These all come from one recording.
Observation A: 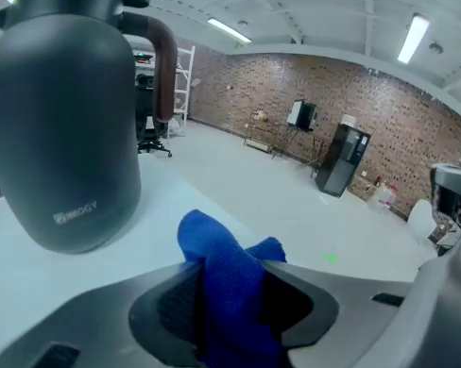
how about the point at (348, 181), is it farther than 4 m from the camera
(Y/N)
N.
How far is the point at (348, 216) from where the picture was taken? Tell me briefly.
It's about 1.65 m away.
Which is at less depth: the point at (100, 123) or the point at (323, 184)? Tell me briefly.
The point at (100, 123).
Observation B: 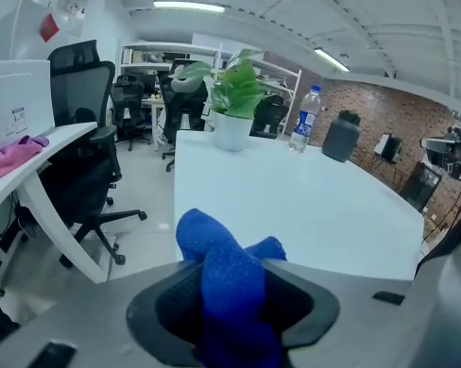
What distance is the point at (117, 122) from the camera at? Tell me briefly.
It's about 1.83 m away.
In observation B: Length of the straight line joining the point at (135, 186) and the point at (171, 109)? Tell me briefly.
Roughly 0.93 m in a straight line.
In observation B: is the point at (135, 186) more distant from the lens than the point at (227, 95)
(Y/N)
Y.
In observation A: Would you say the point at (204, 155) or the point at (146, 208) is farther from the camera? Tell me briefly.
The more distant is the point at (204, 155).
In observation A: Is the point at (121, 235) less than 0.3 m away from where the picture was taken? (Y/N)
Y.
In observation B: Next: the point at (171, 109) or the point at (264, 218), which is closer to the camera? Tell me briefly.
The point at (264, 218), I think.
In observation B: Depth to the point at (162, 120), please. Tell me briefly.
Estimated at 1.43 m.
